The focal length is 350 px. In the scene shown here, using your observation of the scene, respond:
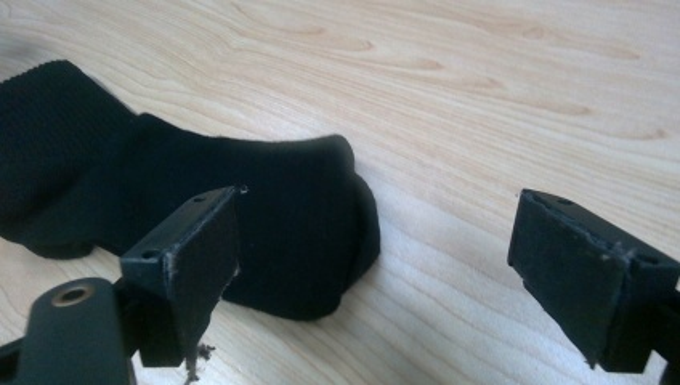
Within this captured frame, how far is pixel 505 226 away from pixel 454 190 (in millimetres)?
28

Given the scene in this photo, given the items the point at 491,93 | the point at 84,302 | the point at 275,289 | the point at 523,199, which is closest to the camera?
the point at 84,302

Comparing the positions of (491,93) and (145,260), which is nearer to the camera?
(145,260)

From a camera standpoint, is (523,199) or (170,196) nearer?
(523,199)

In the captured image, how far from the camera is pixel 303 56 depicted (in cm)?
23.6

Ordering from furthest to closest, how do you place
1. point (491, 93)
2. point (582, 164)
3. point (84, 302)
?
1. point (491, 93)
2. point (582, 164)
3. point (84, 302)

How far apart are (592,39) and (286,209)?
0.715 feet

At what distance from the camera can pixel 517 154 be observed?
172 mm

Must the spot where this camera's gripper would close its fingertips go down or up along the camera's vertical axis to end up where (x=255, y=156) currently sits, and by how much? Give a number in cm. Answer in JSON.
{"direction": "up", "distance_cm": 2.7}

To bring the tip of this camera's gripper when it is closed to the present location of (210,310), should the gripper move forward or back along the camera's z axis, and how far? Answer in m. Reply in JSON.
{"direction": "back", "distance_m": 0.031}

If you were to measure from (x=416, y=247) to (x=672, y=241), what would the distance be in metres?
0.102

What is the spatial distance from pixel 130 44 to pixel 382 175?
236 mm

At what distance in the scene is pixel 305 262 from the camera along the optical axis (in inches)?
5.58

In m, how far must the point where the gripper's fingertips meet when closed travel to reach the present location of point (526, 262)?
0.047

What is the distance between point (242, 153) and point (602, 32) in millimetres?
234

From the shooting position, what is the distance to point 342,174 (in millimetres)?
161

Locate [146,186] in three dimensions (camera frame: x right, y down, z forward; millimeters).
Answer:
(-96, -3, 174)

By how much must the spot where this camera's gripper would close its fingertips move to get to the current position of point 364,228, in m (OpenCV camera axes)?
(0.002, 0.007, 0.039)

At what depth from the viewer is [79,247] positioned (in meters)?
0.163

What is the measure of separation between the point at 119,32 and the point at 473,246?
314mm

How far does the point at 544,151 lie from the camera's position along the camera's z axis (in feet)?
0.562

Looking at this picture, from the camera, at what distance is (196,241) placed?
0.074 m

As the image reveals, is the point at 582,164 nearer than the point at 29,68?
Yes

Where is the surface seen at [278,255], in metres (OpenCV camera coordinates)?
(-0.025, 0.026, 0.145)

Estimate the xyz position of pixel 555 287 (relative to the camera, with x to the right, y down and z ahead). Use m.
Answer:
(0.050, 0.022, 0.079)

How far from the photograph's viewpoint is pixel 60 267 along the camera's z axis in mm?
165

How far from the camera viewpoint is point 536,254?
0.086m
